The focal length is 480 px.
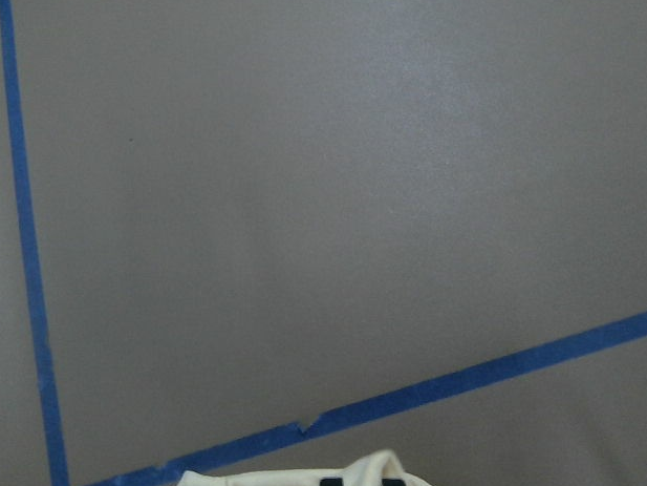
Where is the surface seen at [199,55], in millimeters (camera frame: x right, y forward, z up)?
(-77, 300, 117)

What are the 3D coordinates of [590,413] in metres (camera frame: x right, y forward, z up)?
(0.118, 0.213, -0.075)

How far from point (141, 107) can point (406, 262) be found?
0.188 metres

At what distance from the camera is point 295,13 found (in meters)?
0.296

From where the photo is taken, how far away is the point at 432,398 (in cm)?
22.5

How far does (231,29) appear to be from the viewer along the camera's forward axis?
0.301 m

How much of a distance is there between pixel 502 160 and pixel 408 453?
152 mm

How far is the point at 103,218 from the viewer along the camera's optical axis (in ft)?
0.922

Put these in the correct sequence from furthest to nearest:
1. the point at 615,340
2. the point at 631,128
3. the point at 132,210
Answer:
the point at 132,210 → the point at 631,128 → the point at 615,340

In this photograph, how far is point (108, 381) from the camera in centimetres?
25.4

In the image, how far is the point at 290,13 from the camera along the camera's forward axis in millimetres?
297

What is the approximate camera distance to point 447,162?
25.5 centimetres

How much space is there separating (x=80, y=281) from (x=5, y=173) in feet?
0.313

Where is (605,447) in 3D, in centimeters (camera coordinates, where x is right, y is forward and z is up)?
(12.2, 20.9, -8.8)

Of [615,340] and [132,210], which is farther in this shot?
[132,210]

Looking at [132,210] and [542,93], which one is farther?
[132,210]

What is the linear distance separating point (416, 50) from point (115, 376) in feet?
0.797

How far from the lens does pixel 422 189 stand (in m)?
0.253

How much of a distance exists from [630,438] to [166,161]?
27.2cm

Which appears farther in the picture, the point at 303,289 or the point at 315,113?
the point at 315,113

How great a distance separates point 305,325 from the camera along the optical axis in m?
0.244

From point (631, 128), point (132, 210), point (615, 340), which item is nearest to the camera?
point (615, 340)

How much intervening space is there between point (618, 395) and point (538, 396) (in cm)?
3.3
